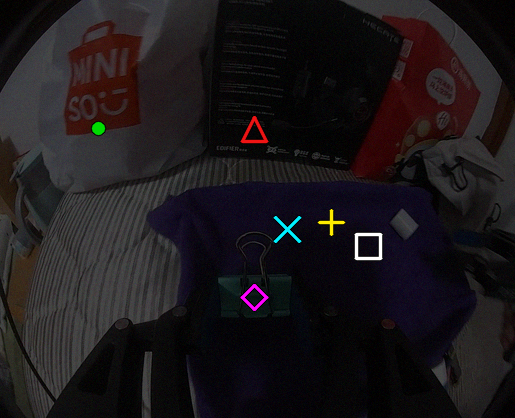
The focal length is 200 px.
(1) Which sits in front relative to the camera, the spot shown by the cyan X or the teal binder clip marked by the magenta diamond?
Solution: The teal binder clip marked by the magenta diamond
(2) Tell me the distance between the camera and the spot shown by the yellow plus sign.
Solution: Roughly 20 cm
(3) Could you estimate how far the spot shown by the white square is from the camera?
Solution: Roughly 19 cm
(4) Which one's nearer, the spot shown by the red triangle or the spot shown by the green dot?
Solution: The spot shown by the green dot
